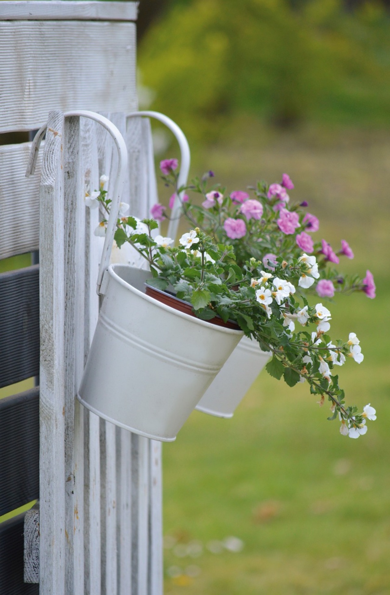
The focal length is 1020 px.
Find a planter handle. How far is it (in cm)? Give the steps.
Location: (116, 183)
Endpoints: (77, 112), (100, 294)
Size in the image = sqrt((100 - 77)**2 + (294 - 112)**2) = 183 px
Actual size ~ 17.8 cm
Depth = focal length * actual size / size in the image = 1020 * 17.8 / 183 = 99.2 cm
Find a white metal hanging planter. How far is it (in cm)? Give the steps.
Location: (145, 343)
Endpoints: (88, 112), (169, 440)
Size in the image = sqrt((169 - 88)**2 + (440 - 112)**2) = 338 px
Actual size ~ 32.5 cm
Depth = focal length * actual size / size in the image = 1020 * 32.5 / 338 = 98.1 cm
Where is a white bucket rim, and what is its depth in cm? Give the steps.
Location: (164, 306)
Endpoints: (108, 271), (242, 334)
Size in the image = sqrt((242 - 108)**2 + (334 - 271)**2) = 148 px
Actual size ~ 14.0 cm
Depth = focal length * actual size / size in the image = 1020 * 14.0 / 148 = 96.5 cm
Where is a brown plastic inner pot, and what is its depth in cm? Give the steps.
Location: (185, 306)
Endpoints: (146, 290), (239, 329)
Size in the image = sqrt((239 - 146)**2 + (329 - 290)**2) = 101 px
Actual size ~ 9.7 cm
Depth = focal length * actual size / size in the image = 1020 * 9.7 / 101 = 98.0 cm
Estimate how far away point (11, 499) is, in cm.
106.4
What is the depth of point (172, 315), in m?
0.96
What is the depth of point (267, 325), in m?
0.99
